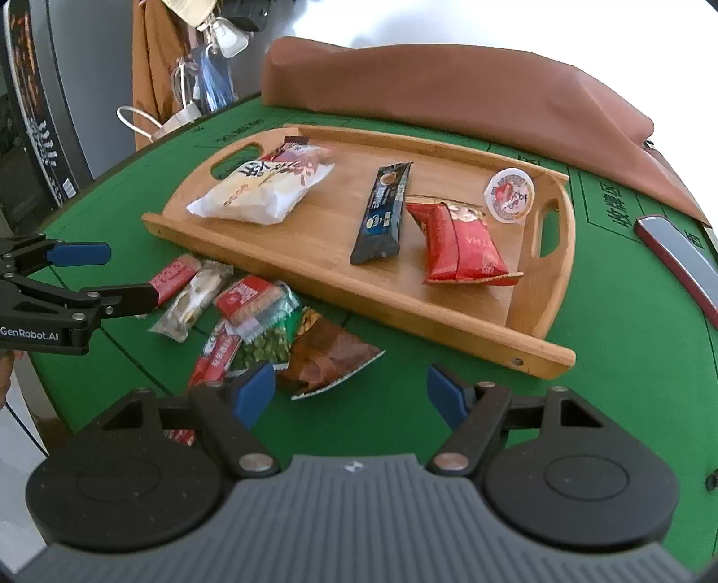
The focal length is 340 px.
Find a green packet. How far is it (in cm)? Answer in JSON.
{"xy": [273, 345], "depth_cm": 17.8}
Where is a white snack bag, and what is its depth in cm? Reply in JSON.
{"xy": [263, 191], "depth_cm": 26.7}
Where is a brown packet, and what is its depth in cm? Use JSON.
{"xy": [325, 355], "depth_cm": 17.9}
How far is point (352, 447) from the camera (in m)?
0.159
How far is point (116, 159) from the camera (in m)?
1.058
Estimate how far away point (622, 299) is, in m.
0.213
